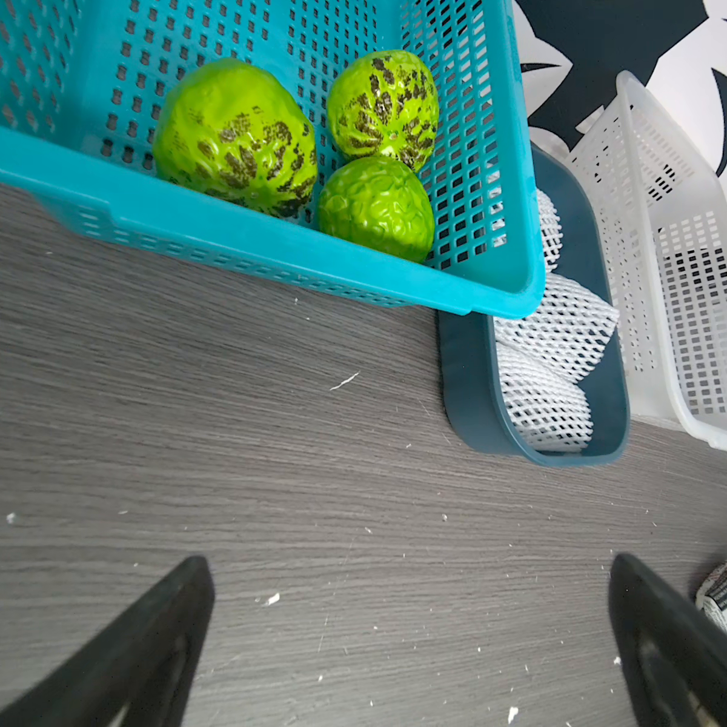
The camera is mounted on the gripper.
Q: A hand reaching in from which edge of the photo is less likely to knock the bare custard apple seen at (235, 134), left or right?
A: Right.
Q: Which side should I shove the bare custard apple from, right or left, so it slides out of the frame across the more distant side edge?
A: Left.
